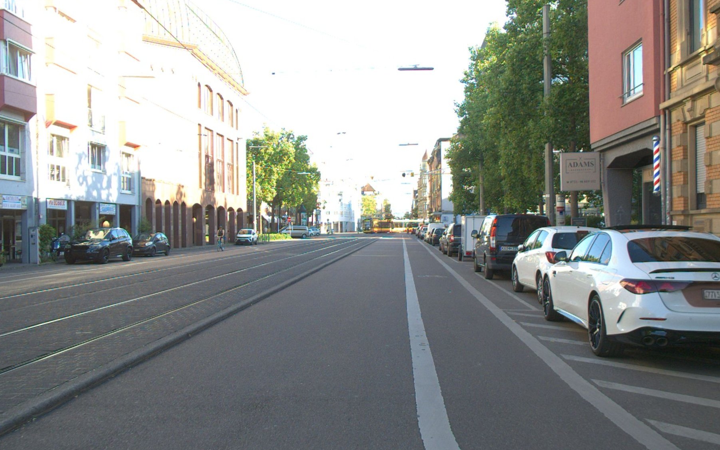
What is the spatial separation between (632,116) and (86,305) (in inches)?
609

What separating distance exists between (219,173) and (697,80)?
175 ft

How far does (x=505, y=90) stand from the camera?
101 feet

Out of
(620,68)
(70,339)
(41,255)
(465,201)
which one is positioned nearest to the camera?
(70,339)

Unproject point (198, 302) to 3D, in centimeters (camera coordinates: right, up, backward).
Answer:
(-318, -146, -1277)

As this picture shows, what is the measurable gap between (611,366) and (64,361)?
603cm

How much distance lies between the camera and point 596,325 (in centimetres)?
807

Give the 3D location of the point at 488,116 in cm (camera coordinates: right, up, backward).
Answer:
(656, 529, -3295)

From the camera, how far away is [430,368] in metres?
7.06

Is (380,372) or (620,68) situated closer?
(380,372)

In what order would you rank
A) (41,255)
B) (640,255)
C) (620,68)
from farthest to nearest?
(41,255) → (620,68) → (640,255)

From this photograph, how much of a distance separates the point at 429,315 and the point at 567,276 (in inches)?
100

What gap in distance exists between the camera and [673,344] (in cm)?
671

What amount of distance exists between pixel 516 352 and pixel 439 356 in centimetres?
98

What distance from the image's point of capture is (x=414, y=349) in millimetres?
8073

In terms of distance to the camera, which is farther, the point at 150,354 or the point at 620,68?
the point at 620,68

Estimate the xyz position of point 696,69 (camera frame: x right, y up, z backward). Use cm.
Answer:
(808, 357, -1555)

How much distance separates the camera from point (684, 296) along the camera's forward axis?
22.1ft

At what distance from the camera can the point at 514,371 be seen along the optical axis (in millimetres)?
6880

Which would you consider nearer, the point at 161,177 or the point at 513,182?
the point at 513,182

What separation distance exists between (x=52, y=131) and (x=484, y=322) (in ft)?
95.3

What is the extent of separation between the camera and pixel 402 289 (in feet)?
51.1

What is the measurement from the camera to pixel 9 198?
29.3m
